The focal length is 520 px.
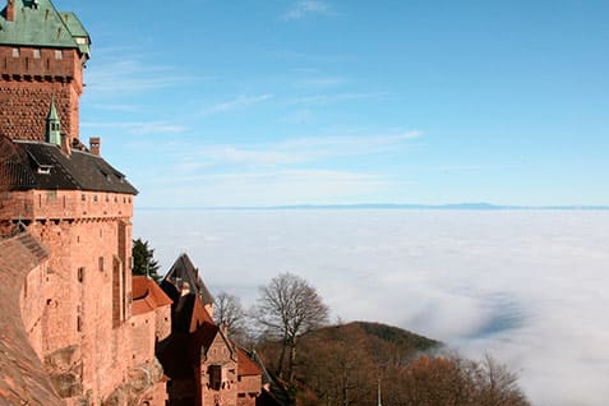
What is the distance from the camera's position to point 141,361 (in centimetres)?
2997

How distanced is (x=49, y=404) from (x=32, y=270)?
28.4ft

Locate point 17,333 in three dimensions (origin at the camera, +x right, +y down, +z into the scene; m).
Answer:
(-3.82, 1.75, 6.78)

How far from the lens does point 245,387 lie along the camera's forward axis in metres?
32.9

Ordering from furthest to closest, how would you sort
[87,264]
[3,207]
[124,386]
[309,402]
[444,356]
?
[444,356], [309,402], [124,386], [87,264], [3,207]

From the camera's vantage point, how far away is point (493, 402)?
3067 centimetres

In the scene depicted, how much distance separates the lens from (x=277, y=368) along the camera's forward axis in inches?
2202

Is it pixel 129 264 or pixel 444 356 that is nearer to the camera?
pixel 129 264

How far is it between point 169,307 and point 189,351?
151 inches

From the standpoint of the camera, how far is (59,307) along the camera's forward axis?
18563 mm

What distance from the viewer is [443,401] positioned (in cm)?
3579

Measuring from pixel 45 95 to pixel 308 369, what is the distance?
121 feet

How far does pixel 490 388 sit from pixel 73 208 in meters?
27.1

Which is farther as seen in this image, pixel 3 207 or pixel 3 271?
pixel 3 207

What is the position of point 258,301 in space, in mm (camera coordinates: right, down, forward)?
(-5331, 11521, 59568)

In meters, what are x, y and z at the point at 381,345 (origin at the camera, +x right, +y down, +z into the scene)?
(9.78, 18.24, 65.49)

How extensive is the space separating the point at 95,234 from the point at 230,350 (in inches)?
490

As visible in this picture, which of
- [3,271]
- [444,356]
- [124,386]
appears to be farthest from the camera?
[444,356]

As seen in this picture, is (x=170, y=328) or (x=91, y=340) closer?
(x=91, y=340)

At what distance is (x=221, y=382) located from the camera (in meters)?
30.4

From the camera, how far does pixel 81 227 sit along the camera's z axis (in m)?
20.6

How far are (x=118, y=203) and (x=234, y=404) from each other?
13.9 meters

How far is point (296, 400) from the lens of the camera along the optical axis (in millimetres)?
45496
